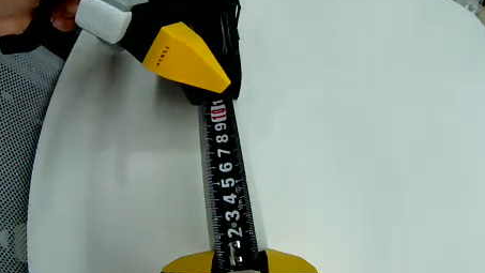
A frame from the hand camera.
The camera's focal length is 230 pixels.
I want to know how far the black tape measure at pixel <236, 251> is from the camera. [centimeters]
Around 10.5 centimeters
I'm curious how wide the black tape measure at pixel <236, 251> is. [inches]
Around 0.9 inches
